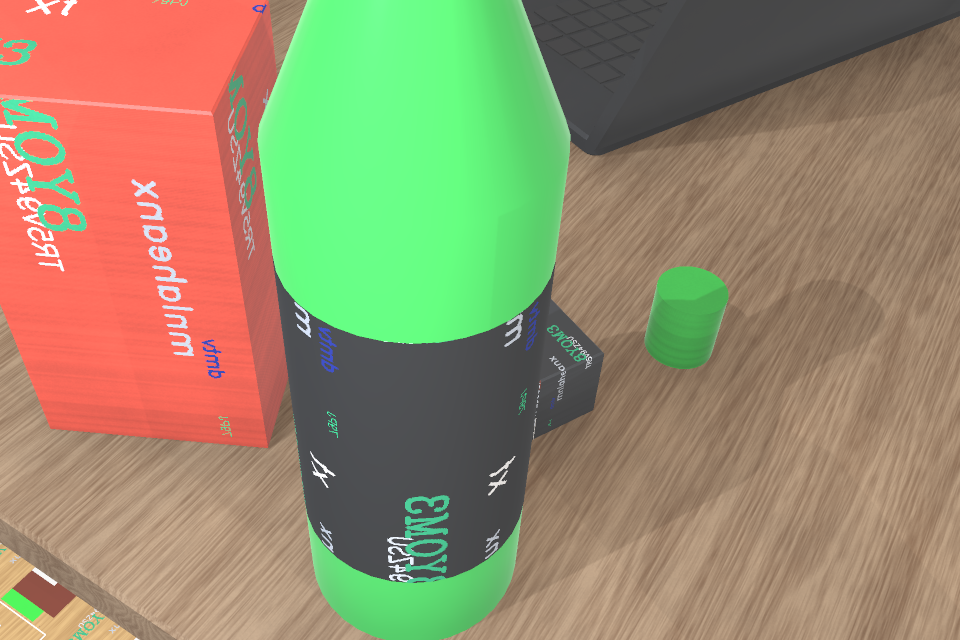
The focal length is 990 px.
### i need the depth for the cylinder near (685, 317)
42.3 cm

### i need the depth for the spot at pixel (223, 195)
31.2 cm

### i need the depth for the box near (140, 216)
32.1 cm

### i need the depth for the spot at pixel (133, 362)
37.1 cm

